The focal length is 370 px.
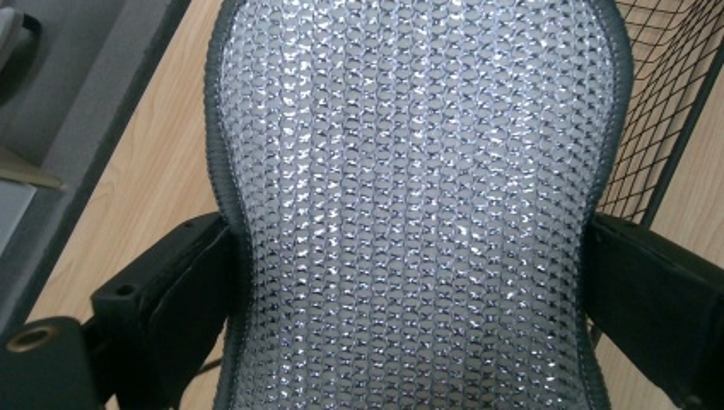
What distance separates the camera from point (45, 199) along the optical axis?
120.8 centimetres

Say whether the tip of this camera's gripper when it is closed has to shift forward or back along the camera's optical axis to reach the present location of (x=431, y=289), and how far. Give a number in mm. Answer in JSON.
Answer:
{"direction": "back", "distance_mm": 37}

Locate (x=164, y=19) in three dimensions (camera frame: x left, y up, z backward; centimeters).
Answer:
(65.0, 61.1, -121.0)

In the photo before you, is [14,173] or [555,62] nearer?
[555,62]

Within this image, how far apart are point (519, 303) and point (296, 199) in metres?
0.052

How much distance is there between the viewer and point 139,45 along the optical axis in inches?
48.23

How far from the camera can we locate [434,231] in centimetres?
7.6

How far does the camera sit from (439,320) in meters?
0.078

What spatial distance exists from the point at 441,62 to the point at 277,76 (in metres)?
0.033

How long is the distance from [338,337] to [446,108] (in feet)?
0.171

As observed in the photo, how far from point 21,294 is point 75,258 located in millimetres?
1213

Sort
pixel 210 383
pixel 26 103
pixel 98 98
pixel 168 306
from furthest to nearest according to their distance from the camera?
pixel 26 103 → pixel 98 98 → pixel 210 383 → pixel 168 306

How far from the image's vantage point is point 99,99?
4.049 ft

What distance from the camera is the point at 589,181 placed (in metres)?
0.077

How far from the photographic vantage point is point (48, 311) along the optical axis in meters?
0.352

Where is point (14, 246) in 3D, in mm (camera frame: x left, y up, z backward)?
(1129, -135, -1195)

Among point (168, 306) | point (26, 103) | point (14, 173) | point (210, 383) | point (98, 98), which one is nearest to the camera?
point (168, 306)

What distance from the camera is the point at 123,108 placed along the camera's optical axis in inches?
48.10

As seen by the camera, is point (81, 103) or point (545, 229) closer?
point (545, 229)

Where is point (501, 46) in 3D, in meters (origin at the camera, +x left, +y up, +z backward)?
(-0.028, 0.031, -0.073)

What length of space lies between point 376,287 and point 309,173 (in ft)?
0.090

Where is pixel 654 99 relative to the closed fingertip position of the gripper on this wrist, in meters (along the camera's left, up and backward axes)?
(-0.171, 0.073, -0.113)

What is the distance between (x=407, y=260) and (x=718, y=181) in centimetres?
24.1

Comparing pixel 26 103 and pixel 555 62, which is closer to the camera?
pixel 555 62

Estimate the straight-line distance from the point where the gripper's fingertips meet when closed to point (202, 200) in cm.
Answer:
25.5

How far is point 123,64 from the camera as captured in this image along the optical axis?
1.231m

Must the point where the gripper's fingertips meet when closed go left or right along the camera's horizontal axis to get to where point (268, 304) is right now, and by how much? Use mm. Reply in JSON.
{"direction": "left", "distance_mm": 30}
